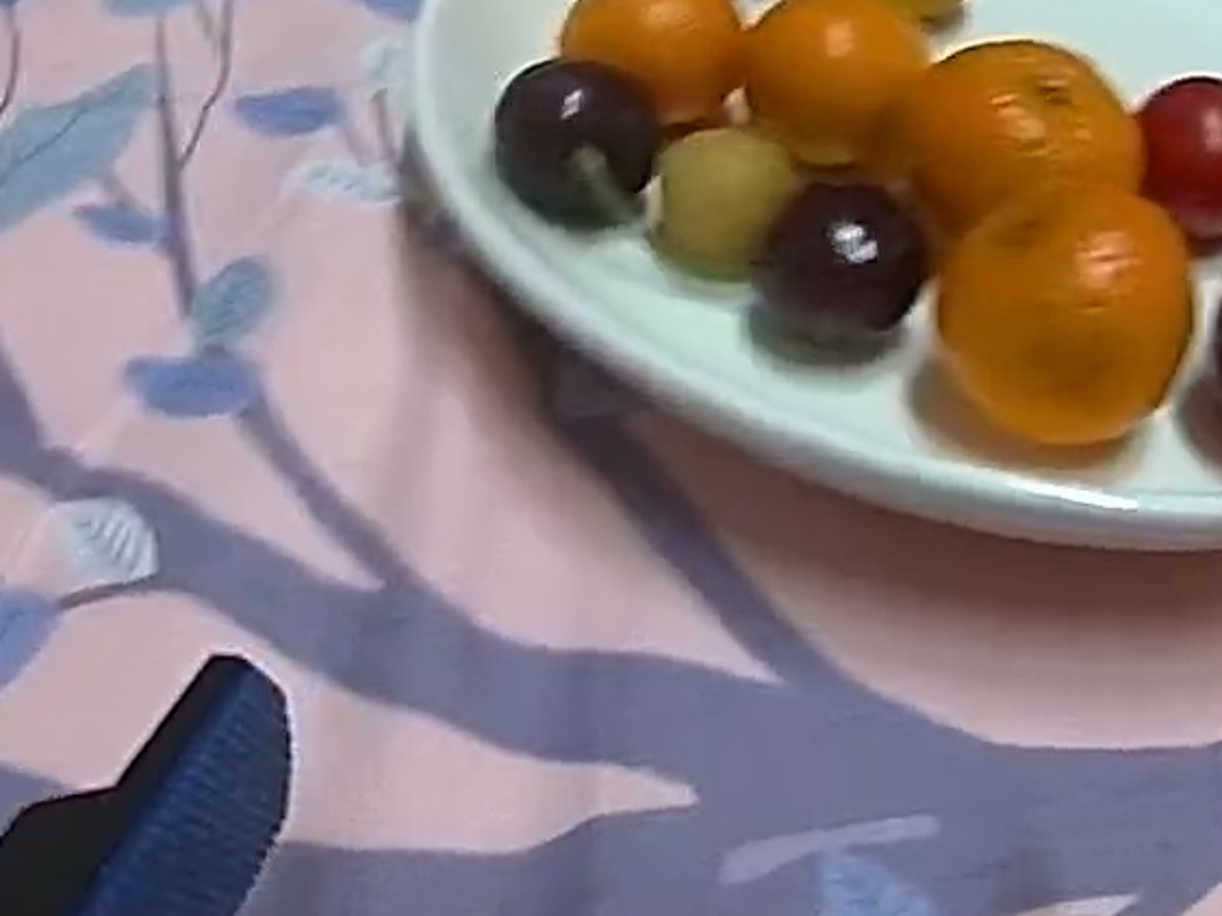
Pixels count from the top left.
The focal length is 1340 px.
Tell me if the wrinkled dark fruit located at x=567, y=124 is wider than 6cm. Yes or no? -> no
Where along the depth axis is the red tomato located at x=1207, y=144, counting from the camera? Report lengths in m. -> 0.234m
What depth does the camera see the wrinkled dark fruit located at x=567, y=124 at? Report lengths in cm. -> 23.0cm
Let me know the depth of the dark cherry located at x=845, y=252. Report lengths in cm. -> 21.0cm
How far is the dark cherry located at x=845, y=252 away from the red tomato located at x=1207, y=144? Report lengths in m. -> 0.076m
